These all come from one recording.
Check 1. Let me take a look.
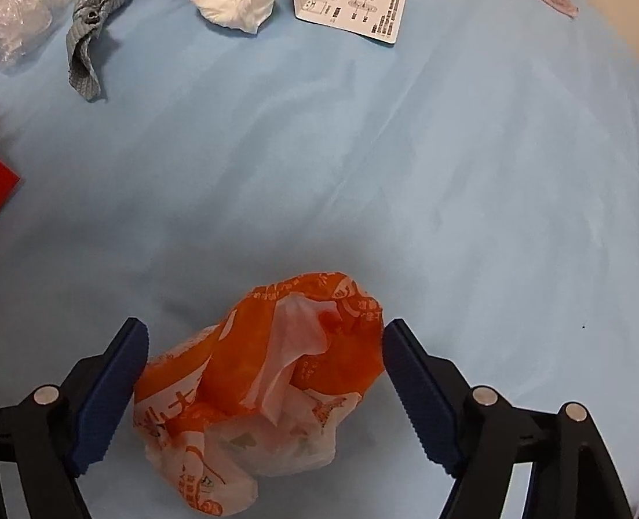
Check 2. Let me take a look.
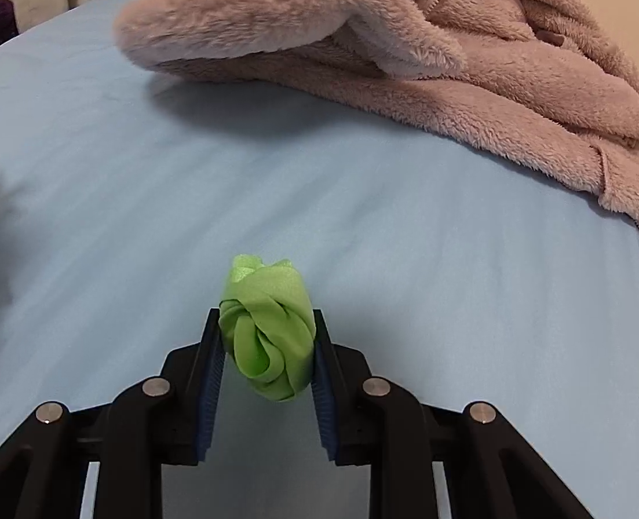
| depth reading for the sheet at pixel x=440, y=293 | 17.1 centimeters |
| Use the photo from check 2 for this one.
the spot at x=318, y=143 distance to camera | 22.6 centimeters |
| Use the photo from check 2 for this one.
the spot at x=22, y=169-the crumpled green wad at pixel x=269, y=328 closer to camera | The crumpled green wad at pixel x=269, y=328 |
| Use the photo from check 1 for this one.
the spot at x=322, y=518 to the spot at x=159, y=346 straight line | 11.3 centimeters |
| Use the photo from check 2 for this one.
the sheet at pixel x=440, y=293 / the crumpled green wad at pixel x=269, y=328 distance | 10.3 centimeters |
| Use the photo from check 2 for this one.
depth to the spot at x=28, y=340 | 12.4 centimeters |
